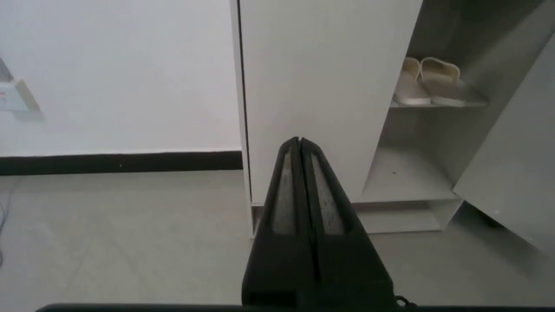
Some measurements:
[request] Distance from camera to the point at 274,21: does it exceed 90 cm?
[reply] no
[request] what is distance between the point at 394,253 and the point at 76,275
In centimeters, please.
[reply] 79 cm
[request] Is the point at 45,207 nearer to the camera than the point at 76,275, or the other way round?
[reply] the point at 76,275
[request] Range to the point at 394,253 (centimeters)?
[reply] 73 cm
